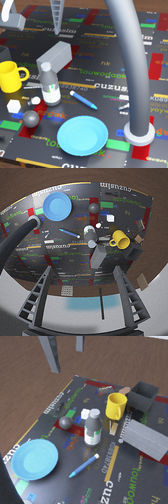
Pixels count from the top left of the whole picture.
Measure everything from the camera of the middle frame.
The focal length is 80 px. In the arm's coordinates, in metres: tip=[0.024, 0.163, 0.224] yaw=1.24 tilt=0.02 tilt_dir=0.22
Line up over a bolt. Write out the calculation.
Bolt: at (112, 193)
Where the gripper would land: (82, 218)
Offset right in the image ≈ 0.143 m
Offset up in the image ≈ 0.141 m
Image right, in the arm's axes = (cos(yaw), sin(yaw)) = (cos(1.24), sin(1.24)) = (0.325, 0.946)
Image up, in the arm's axes = (-sin(yaw), cos(yaw)) = (-0.946, 0.325)
Move = offset right · image right + offset up · image up = 0.143 · (0.325, 0.946) + 0.141 · (-0.946, 0.325) = (-0.087, 0.181) m
New position = tip + move = (0.024, 0.163) + (-0.087, 0.181) = (-0.063, 0.344) m
Distance to move = √((-0.087)² + 0.181²) = 0.201 m
Lined up to begin with (within 0.02 m)? 0.201 ≥ 0.02, so no
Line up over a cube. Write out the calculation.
Cube: at (110, 218)
Where the gripper would land: (82, 218)
Offset right in the image ≈ 0.138 m
Offset up in the image ≈ 0.016 m
Image right, in the arm's axes = (cos(yaw), sin(yaw)) = (cos(1.24), sin(1.24)) = (0.325, 0.946)
Image up, in the arm's axes = (-sin(yaw), cos(yaw)) = (-0.946, 0.325)
Move = offset right · image right + offset up · image up = 0.138 · (0.325, 0.946) + 0.016 · (-0.946, 0.325) = (0.030, 0.136) m
New position = tip + move = (0.024, 0.163) + (0.030, 0.136) = (0.054, 0.299) m
Distance to move = √(0.030² + 0.136²) = 0.139 m
Lined up to begin with (within 0.02 m)? 0.139 ≥ 0.02, so no
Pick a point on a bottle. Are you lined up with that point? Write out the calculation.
Bottle: at (90, 235)
Where the gripper would land: (82, 218)
Offset right in the image ≈ 0.030 m
Offset up in the image ≈ -0.041 m
Image right, in the arm's axes = (cos(yaw), sin(yaw)) = (cos(1.24), sin(1.24)) = (0.325, 0.946)
Image up, in the arm's axes = (-sin(yaw), cos(yaw)) = (-0.946, 0.325)
Move = offset right · image right + offset up · image up = 0.030 · (0.325, 0.946) + (-0.041) · (-0.946, 0.325) = (0.049, 0.015) m
New position = tip + move = (0.024, 0.163) + (0.049, 0.015) = (0.073, 0.178) m
Distance to move = √(0.049² + 0.015²) = 0.051 m
Lined up (within 0.02 m)? 0.051 ≥ 0.02, so no
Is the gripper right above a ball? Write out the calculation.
Ball: at (94, 208)
Where the gripper would land: (82, 218)
Offset right in the image ≈ 0.049 m
Offset up in the image ≈ 0.062 m
Image right, in the arm's axes = (cos(yaw), sin(yaw)) = (cos(1.24), sin(1.24)) = (0.325, 0.946)
Image up, in the arm's axes = (-sin(yaw), cos(yaw)) = (-0.946, 0.325)
Move = offset right · image right + offset up · image up = 0.049 · (0.325, 0.946) + 0.062 · (-0.946, 0.325) = (-0.043, 0.067) m
New position = tip + move = (0.024, 0.163) + (-0.043, 0.067) = (-0.019, 0.230) m
Distance to move = √((-0.043)² + 0.067²) = 0.080 m
Lined up (within 0.02 m)? 0.080 ≥ 0.02, so no
